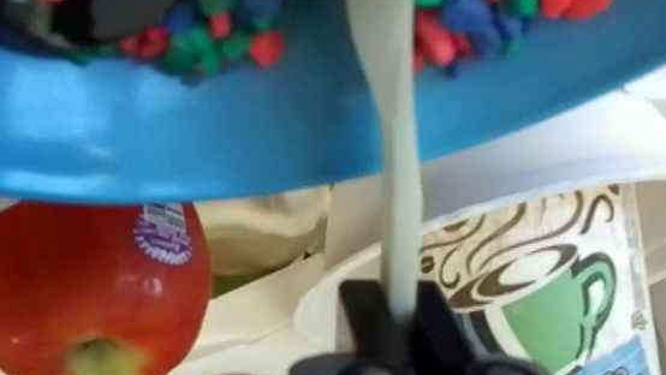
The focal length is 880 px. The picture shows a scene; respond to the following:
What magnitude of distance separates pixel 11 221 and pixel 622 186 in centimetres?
17.8

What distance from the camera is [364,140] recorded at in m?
0.167

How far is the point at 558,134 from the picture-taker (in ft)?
0.787

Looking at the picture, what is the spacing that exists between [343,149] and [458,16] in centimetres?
3.4

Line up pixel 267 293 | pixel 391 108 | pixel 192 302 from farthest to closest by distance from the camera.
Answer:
pixel 267 293 → pixel 192 302 → pixel 391 108

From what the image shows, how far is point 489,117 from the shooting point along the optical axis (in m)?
0.164

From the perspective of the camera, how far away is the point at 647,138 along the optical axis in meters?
0.242

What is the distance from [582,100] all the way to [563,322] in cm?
11.5

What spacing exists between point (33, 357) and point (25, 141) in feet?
0.380

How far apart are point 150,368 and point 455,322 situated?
0.458 feet

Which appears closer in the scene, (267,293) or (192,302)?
(192,302)

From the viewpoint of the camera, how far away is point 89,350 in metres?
0.248

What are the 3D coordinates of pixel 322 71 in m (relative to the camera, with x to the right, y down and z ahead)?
(-0.002, -0.022, 0.167)

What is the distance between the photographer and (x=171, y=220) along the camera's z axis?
25.0 centimetres

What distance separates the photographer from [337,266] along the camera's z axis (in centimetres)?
26.5

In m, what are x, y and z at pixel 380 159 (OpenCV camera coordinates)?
(0.008, -0.005, 0.166)

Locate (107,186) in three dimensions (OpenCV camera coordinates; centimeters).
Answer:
(-4.1, 0.0, 15.6)

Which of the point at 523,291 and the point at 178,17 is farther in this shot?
the point at 523,291

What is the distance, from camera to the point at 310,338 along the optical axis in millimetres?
326

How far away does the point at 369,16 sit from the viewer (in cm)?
14.3

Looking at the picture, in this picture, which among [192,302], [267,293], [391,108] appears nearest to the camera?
[391,108]

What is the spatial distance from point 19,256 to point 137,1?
0.391ft

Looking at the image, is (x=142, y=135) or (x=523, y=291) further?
(x=523, y=291)
